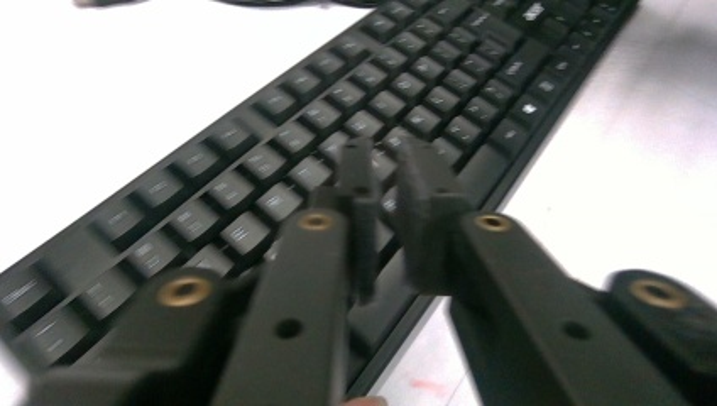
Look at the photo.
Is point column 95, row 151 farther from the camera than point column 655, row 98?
no
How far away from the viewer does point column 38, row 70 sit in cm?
about 20.0cm
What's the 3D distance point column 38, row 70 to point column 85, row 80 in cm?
about 2.6cm
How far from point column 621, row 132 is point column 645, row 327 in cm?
about 21.5cm
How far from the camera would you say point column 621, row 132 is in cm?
about 22.1cm
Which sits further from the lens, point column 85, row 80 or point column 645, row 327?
point column 85, row 80
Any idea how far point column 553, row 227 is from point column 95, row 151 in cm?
about 23.0cm
